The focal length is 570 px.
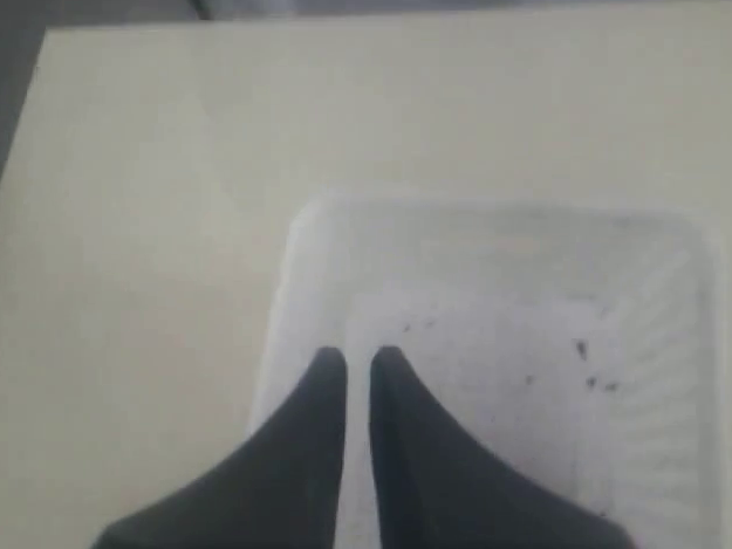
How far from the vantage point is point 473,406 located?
293 mm

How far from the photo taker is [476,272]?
31.4 centimetres

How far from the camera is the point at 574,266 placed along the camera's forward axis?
1.001ft

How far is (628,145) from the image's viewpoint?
0.322 metres

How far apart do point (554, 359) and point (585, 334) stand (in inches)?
0.80

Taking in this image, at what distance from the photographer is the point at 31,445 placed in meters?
0.328

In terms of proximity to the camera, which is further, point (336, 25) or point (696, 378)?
point (336, 25)

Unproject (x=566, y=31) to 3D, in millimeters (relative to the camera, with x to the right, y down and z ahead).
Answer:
(124, -151, 353)

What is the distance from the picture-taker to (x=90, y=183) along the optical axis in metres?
0.379

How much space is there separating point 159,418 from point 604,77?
0.319 meters

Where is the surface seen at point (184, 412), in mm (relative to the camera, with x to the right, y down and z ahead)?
(-99, 75, 318)

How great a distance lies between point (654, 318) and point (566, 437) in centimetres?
7.4

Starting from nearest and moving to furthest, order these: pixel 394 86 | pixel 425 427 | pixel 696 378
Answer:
1. pixel 425 427
2. pixel 696 378
3. pixel 394 86

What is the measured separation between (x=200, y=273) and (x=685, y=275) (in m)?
0.264

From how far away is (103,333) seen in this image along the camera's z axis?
0.342m

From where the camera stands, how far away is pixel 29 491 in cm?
32.0

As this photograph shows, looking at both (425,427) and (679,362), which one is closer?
(425,427)

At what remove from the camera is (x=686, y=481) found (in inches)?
10.47

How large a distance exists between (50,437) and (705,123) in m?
0.402

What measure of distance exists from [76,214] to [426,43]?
0.252m

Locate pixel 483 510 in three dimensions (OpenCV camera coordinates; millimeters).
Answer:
(12, 25, 62)

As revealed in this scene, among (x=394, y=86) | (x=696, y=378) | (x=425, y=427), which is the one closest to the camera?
(x=425, y=427)

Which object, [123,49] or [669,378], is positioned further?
[123,49]
